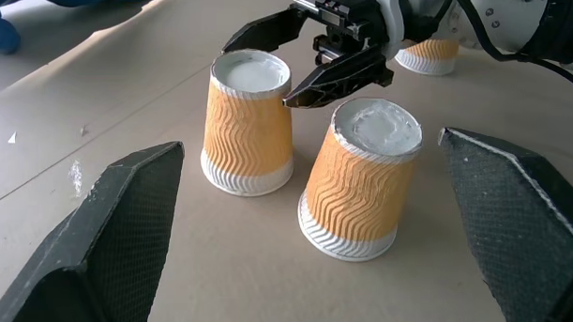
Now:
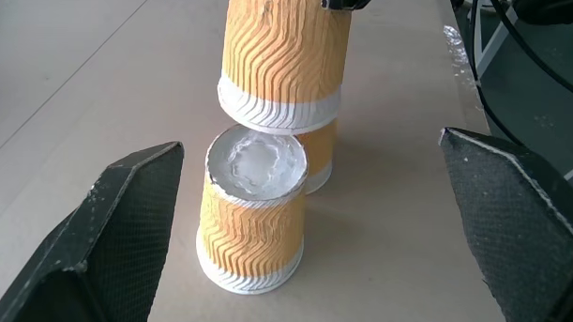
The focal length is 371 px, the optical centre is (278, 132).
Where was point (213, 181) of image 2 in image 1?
[336, 131]
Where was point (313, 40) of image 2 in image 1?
moved
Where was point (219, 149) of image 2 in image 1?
[346, 111]
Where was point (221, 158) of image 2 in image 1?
[346, 118]
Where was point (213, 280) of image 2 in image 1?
[307, 236]
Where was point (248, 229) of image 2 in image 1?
[357, 182]
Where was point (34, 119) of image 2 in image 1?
[187, 82]
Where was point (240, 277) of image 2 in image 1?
[334, 236]
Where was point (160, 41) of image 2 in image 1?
[296, 46]
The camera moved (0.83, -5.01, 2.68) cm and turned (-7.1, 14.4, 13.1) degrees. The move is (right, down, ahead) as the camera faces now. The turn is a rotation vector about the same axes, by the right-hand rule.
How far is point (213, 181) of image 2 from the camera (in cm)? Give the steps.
In image 1: (336, 131)
Lens distortion: small
With the camera's turn undone = (336, 131) rotated by (7.1, -14.4, -13.1) degrees = (236, 83)
Shift in y = 83 - 181 = -98 px
Pixels from centre = 83 - 132 = -49 px
Depth = (focal length * move down - pixels from centre * move ahead) / shift = (371 * (-5.01) - (-49) * 2.68) / (-98) = (-1858.71 - (-131.32)) / (-98) = -1727.39 / (-98) = 17.6 cm
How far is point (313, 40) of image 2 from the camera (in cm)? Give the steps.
In image 1: it moved, so can't triangulate
Depth: about 15.9 cm
